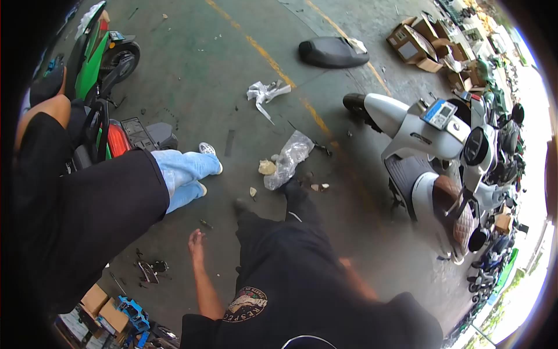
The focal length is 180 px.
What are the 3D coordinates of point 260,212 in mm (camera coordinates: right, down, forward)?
(-177, 214, 1219)

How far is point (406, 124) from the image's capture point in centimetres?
77.7

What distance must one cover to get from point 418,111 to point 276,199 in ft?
3.66

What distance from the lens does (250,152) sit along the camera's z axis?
1.30 metres

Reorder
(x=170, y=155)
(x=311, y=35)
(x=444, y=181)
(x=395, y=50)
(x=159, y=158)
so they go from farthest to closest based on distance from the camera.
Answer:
(x=395, y=50), (x=311, y=35), (x=444, y=181), (x=170, y=155), (x=159, y=158)

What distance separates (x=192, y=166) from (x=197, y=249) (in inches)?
17.18

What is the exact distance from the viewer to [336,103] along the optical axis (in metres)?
1.30

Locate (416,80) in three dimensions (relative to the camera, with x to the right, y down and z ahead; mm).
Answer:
(1496, -1163, 1395)

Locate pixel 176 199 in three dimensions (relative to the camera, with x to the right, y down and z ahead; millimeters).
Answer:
(-624, 100, 872)

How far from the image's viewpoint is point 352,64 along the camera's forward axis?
125.4cm

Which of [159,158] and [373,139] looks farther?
[373,139]

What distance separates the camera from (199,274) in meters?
0.46

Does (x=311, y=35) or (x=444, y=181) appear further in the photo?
(x=311, y=35)

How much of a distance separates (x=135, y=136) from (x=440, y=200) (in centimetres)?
183.2

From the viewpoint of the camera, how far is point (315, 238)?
50.3cm

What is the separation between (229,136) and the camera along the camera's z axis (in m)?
1.27

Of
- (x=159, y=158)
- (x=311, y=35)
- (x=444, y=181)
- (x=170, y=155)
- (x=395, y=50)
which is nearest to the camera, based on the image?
(x=159, y=158)

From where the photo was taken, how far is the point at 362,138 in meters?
1.38

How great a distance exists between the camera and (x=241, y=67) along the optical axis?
1.18m

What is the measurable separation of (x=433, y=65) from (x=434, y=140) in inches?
61.32

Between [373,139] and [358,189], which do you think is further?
[358,189]

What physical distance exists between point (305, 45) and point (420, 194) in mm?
1483

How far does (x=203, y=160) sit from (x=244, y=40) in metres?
1.11
